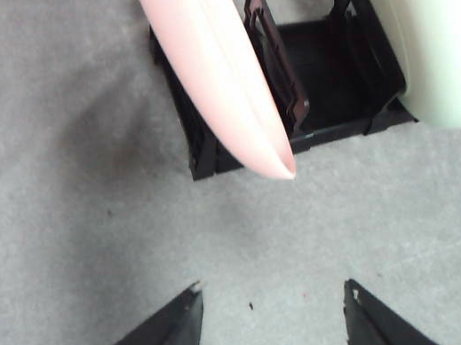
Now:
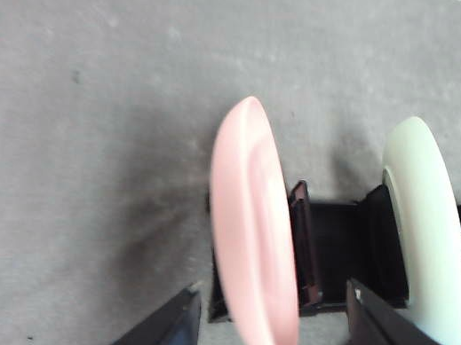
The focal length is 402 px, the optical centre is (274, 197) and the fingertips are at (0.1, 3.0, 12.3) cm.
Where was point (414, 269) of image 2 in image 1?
[411, 44]
